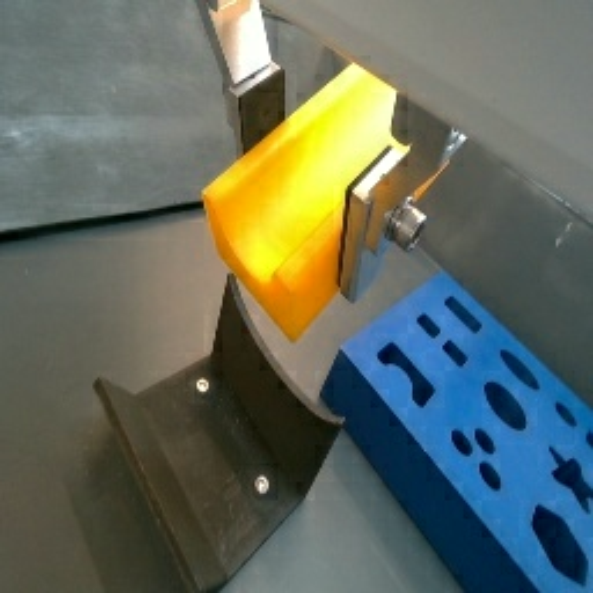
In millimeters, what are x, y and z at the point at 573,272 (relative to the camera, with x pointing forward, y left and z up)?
(486, -385, 25)

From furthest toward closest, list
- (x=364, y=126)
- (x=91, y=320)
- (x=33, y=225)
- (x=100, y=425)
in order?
1. (x=33, y=225)
2. (x=91, y=320)
3. (x=100, y=425)
4. (x=364, y=126)

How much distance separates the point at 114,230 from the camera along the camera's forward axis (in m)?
0.377

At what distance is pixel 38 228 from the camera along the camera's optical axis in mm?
338

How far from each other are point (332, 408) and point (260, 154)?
233 mm

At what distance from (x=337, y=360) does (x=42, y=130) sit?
319 millimetres

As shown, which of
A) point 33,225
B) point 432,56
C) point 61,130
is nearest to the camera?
point 432,56

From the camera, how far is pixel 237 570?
22.3 centimetres

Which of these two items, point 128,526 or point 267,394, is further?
point 267,394

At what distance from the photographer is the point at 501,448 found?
0.302m

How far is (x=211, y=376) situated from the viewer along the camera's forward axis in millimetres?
301

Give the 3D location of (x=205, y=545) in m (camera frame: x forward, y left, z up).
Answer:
(0.218, 0.051, -0.113)

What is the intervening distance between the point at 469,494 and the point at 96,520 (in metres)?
0.252

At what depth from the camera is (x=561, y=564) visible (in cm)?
27.6

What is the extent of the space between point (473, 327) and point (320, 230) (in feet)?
1.199

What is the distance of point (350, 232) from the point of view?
4.55 inches

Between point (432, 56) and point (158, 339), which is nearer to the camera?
point (432, 56)

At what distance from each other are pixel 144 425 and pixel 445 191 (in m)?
0.524

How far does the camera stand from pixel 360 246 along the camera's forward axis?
11.7 centimetres

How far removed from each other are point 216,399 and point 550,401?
1.105 feet

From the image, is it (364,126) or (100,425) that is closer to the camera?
(364,126)

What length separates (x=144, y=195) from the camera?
1.312ft

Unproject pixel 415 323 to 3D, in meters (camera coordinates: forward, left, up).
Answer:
(0.371, -0.129, -0.021)
